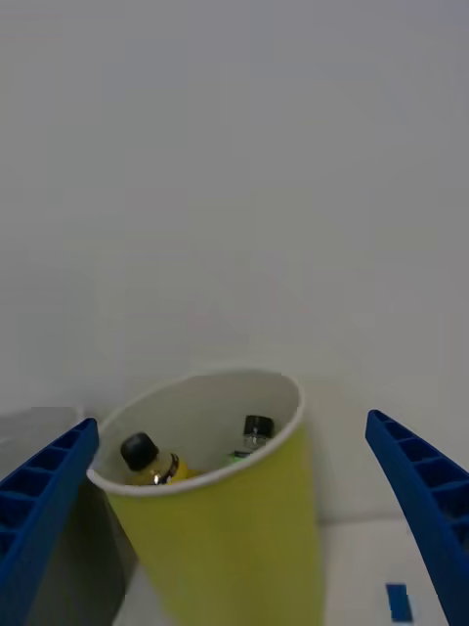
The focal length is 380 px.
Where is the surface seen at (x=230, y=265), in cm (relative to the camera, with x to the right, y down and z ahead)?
(-0.3, -5.2, 41.2)

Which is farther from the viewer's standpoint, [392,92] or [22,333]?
[22,333]

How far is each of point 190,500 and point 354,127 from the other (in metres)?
0.353

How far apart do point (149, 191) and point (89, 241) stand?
0.290 feet

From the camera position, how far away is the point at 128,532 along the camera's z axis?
1.021 ft

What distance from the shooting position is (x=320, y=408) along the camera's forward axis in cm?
44.6

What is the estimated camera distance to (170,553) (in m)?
0.290

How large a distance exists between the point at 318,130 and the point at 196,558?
1.264 ft

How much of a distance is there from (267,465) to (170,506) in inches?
2.90

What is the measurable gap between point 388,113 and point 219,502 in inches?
14.41

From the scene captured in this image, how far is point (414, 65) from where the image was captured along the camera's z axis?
34.3cm

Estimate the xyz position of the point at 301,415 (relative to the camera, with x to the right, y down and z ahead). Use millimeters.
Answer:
(56, 83, 313)

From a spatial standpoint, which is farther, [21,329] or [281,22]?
[21,329]

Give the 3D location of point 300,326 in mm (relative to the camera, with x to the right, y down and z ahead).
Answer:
(73, 13, 419)

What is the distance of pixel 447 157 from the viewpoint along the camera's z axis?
0.359 m

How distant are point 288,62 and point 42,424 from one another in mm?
467

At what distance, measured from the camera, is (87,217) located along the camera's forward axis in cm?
41.6

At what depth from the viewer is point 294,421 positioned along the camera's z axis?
30.3 centimetres

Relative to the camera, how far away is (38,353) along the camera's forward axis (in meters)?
0.463

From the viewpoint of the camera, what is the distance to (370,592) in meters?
0.392

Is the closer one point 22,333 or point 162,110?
point 162,110
